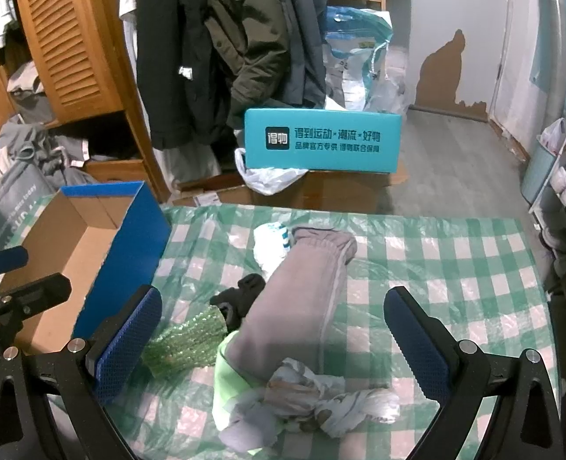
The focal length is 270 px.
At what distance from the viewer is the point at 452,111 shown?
1.374 meters

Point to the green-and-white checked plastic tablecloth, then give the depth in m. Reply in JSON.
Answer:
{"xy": [437, 262], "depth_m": 0.357}

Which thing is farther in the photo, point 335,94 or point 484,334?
point 335,94

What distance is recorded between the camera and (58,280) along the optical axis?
118mm

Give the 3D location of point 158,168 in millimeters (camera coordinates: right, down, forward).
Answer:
(-463, -225, 910)

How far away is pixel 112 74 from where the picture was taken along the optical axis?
58.3cm

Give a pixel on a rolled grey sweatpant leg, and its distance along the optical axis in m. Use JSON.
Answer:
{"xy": [297, 302], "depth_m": 0.287}

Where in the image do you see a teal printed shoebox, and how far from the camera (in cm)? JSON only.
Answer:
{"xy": [322, 142], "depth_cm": 54.9}

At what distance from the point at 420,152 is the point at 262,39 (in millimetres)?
1000

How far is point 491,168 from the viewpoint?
41.19 inches

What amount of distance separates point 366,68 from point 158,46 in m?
0.483

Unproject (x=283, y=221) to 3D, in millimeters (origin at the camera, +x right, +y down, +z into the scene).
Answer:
(1, -13, 415)

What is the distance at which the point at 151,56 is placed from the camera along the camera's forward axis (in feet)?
1.617

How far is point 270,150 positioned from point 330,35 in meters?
0.297

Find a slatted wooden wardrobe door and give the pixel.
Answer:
(61, 21)

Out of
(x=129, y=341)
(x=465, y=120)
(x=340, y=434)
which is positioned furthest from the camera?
(x=465, y=120)

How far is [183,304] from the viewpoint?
12.92 inches

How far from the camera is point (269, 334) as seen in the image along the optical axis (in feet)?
0.898

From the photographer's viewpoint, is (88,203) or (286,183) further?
(286,183)

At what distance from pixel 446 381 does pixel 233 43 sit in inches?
27.80

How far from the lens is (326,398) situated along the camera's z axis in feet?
0.768
